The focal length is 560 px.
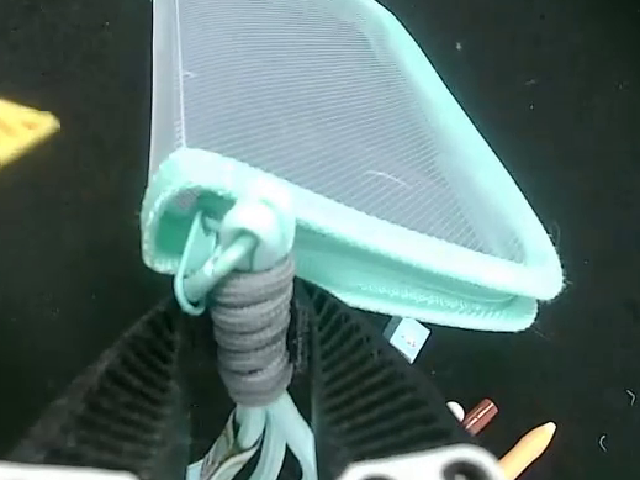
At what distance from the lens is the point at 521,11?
340mm

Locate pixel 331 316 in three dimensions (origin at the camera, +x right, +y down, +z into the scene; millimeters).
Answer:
(2, 17, 122)

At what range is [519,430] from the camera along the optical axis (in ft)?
1.00

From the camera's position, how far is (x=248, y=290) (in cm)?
11.3

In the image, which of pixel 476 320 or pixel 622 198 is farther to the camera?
pixel 622 198

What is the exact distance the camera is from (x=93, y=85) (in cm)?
26.1

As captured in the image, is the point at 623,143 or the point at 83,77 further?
the point at 623,143

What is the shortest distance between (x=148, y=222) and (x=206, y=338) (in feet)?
0.09

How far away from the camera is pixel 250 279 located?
0.370 ft

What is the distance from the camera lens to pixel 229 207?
0.386 feet

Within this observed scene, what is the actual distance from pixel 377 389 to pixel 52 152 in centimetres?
21.4

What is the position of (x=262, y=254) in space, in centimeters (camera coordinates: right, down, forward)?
(-1.2, 0.3, 11.1)

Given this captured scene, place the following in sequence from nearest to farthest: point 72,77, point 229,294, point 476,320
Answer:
point 229,294 → point 476,320 → point 72,77

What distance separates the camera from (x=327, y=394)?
0.10 meters

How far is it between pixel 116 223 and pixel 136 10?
10.7 centimetres

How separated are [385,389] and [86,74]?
9.01 inches

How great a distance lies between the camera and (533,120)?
1.094ft

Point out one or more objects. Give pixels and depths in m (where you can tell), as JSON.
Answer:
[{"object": "slim yellow pencil", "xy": [524, 442], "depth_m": 0.303}, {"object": "brown pencil", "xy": [480, 412], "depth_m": 0.292}, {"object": "flat mint-green mesh pouch", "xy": [310, 142]}]
